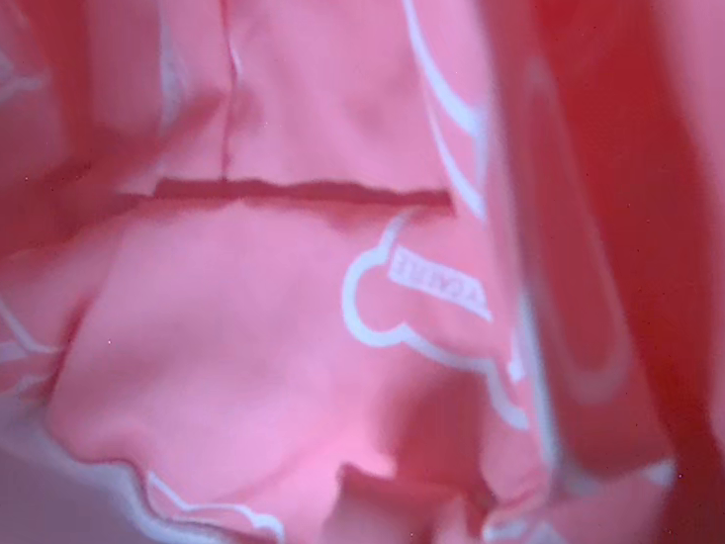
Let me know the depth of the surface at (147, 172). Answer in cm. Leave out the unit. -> 11.8
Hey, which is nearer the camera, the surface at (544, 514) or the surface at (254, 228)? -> surface at (544, 514)
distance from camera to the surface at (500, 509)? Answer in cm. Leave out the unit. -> 8.3
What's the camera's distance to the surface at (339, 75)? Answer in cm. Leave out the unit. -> 9.3
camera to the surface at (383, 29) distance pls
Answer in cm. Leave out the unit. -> 8.9
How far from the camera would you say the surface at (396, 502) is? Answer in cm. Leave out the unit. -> 8.9
